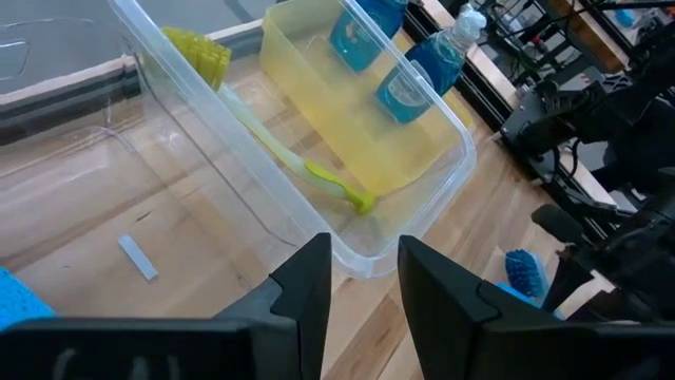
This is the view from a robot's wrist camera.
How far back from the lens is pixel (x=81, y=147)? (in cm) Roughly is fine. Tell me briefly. The depth of pixel (x=81, y=147) is 29 cm.
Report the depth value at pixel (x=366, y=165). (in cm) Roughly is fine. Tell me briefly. The distance between the lens and pixel (x=366, y=165) is 40 cm.
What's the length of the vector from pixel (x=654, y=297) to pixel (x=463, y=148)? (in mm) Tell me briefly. A straight line from pixel (x=654, y=297) to pixel (x=463, y=148) would be 229 mm long.
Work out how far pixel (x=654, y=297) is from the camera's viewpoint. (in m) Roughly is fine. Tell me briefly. From the lens, pixel (x=654, y=297) is about 0.31 m away.
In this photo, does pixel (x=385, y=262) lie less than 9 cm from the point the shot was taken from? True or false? False.
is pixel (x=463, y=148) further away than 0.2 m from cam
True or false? True.
